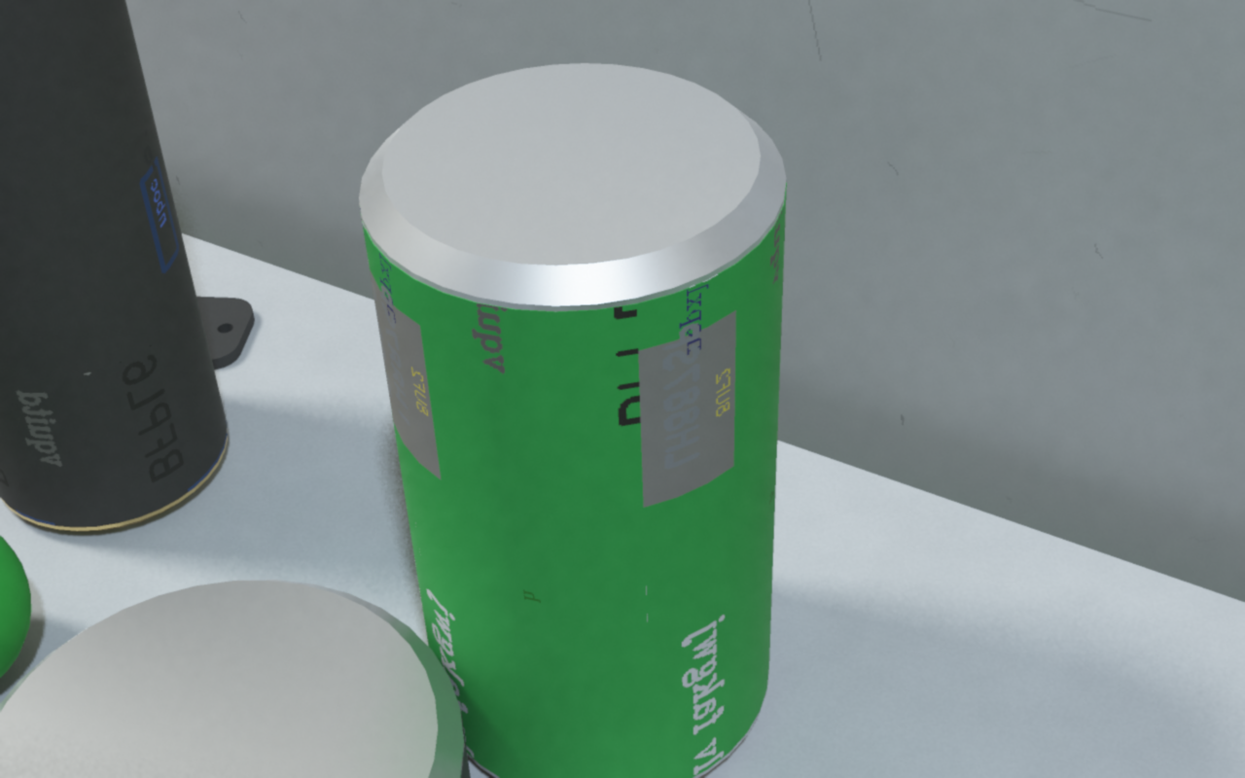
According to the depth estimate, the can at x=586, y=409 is 24.8 cm from the camera.
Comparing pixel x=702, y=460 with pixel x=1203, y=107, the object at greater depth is pixel x=1203, y=107.
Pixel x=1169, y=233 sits 32.7 cm from the camera.
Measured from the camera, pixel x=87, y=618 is 35.4 cm away.
